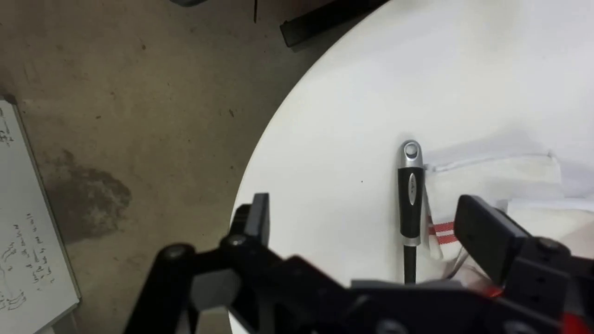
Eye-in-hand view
(1) Guess how far point (413, 226) is from the lens. [metres] Answer in a sentence.
Solution: The image puts point (413, 226) at a depth of 0.415 metres.
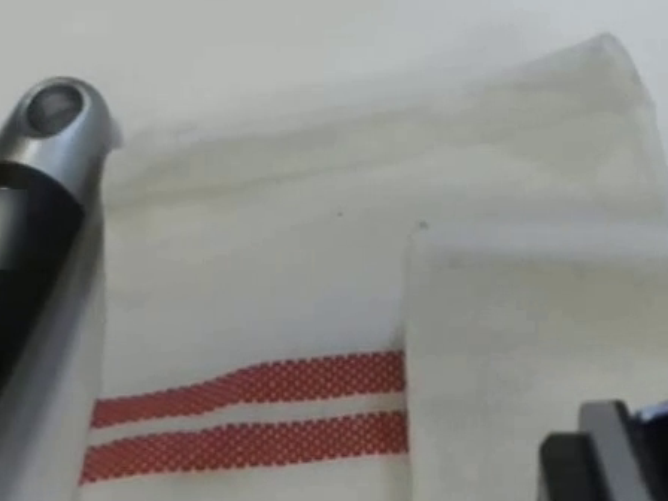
(2) Guess how far point (75, 321) is from the lens. [metres] Answer in a sentence.
Solution: The image puts point (75, 321) at a depth of 0.288 metres.
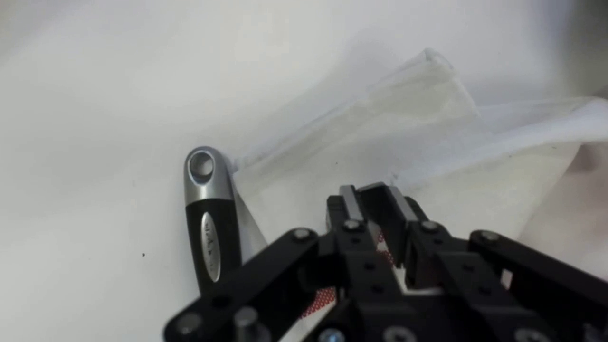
(3) Guess how far point (323, 286) is from the lens. [metres] Answer in a sentence.
Solution: The image puts point (323, 286) at a depth of 0.123 metres.
